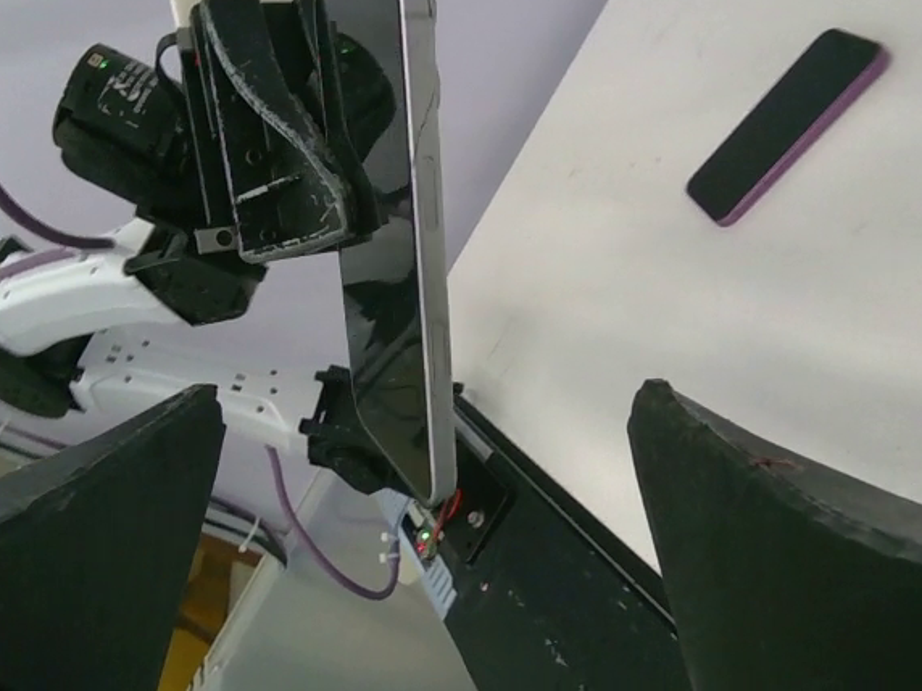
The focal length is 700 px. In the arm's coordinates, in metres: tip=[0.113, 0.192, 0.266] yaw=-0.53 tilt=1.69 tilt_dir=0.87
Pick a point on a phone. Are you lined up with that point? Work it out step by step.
Phone: at (843, 62)
Spot straight below the gripper: right of the image
Offset right in the image ≈ 0.116 m (as if seen from straight overhead; perspective puts the point's pixel left of the landing spot)
Offset up in the image ≈ 0.352 m
Image right, in the arm's axes = (cos(yaw), sin(yaw)) = (cos(-0.53), sin(-0.53)) = (0.863, -0.506)
Image up, in the arm's axes = (-sin(yaw), cos(yaw)) = (0.506, 0.863)
Move = offset right × image right + offset up × image up = 0.116 × (0.863, -0.506) + 0.352 × (0.506, 0.863) = (0.278, 0.245) m
Target = tip + move = (0.113, 0.192) + (0.278, 0.245) = (0.391, 0.437) m
Length of the move = √(0.278² + 0.245²) = 0.371 m
Lined up (within 0.02 m)? 0.371 ≥ 0.02, so no
